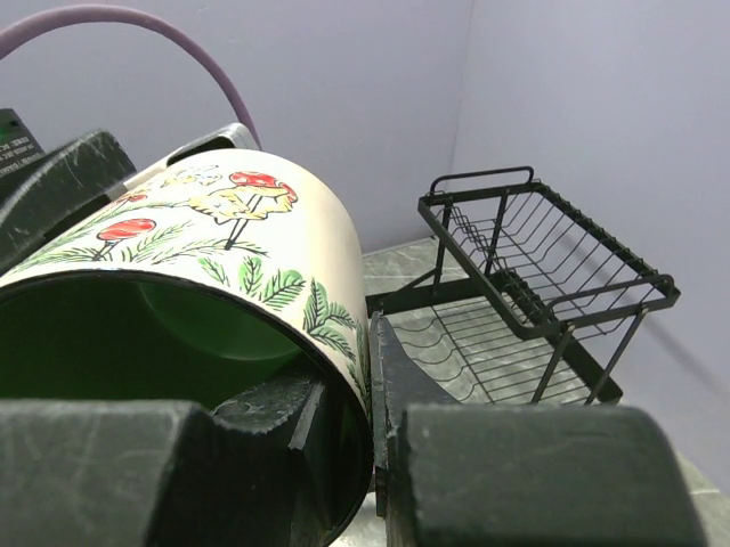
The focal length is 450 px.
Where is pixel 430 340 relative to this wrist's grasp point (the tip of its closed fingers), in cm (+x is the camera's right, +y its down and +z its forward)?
(10.0, 9.5, 59.6)

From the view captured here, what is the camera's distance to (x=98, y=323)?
14.5 cm

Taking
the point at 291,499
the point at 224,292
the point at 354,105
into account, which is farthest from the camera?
the point at 354,105

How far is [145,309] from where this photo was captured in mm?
164

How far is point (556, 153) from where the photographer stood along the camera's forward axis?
68.6cm

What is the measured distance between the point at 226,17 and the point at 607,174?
0.578 m

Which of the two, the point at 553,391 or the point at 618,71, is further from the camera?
the point at 553,391

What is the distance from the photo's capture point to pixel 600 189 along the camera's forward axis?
0.627m

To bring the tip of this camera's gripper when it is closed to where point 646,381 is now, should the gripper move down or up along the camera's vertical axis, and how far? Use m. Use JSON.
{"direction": "down", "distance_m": 0.137}

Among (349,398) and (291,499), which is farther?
(349,398)

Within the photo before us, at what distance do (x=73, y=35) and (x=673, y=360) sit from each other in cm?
89.2

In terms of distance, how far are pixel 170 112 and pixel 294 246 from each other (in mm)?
660

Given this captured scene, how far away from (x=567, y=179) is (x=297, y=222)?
64.2 centimetres

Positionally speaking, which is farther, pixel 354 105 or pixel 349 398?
pixel 354 105

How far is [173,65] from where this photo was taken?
63.5 cm

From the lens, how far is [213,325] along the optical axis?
176 mm

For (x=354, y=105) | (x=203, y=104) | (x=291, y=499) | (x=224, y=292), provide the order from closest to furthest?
1. (x=291, y=499)
2. (x=224, y=292)
3. (x=203, y=104)
4. (x=354, y=105)

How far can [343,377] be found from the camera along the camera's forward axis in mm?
94

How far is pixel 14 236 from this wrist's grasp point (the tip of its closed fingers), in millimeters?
120

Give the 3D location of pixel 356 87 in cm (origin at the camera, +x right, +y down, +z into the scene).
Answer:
(-3.0, -31.9, 76.9)

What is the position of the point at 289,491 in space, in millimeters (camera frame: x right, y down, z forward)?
(-11, 29, 59)

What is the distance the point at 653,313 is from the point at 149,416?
693 millimetres

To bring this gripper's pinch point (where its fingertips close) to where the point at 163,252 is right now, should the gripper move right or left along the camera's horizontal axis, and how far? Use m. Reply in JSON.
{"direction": "left", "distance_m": 0.038}

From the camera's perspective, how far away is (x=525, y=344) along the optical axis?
2.451ft

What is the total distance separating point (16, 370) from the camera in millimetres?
117

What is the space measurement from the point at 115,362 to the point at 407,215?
0.862 meters

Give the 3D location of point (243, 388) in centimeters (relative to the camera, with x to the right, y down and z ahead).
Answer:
(-5.0, 4.4, 17.1)
